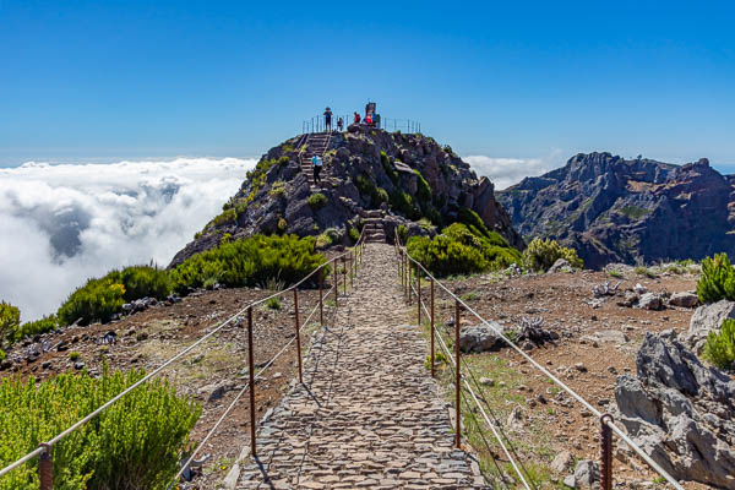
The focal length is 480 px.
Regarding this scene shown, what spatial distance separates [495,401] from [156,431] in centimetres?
421

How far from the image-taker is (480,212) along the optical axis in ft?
170

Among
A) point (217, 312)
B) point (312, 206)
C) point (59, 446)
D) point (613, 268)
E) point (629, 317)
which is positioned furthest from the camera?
point (312, 206)

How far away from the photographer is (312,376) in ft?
24.4

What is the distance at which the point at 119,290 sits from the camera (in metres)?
13.3

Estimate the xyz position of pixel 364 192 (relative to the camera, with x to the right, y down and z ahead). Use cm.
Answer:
(-22, -376, 3478)

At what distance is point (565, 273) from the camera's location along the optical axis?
14969 mm

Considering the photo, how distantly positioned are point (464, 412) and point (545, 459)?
4.49 ft

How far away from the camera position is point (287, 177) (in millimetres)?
35469

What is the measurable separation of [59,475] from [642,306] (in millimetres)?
10726

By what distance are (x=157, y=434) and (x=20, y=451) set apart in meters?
1.07

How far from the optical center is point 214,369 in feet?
27.4

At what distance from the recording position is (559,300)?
37.7 feet

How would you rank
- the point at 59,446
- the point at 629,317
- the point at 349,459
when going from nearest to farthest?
the point at 59,446
the point at 349,459
the point at 629,317

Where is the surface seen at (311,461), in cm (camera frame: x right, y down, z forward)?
(-55, 215, 478)

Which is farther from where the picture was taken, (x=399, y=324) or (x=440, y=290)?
(x=440, y=290)

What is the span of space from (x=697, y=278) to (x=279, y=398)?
12.0m

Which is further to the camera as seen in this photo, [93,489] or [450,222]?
[450,222]

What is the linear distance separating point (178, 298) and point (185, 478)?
9.94 meters

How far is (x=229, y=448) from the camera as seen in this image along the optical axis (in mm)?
5340

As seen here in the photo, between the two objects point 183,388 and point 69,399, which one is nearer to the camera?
point 69,399

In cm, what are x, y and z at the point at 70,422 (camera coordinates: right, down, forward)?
(-206, 123, 334)

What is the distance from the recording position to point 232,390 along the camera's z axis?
24.2ft
